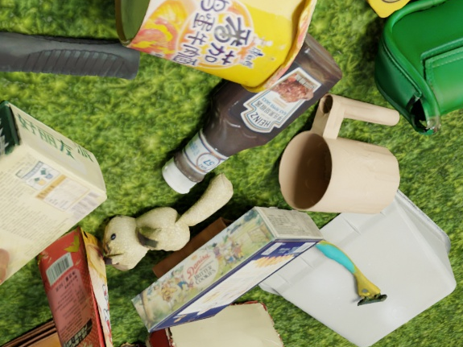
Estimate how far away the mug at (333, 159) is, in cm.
79.0
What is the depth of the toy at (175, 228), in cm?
78.8
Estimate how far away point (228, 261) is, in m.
0.824
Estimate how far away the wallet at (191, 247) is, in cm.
85.6
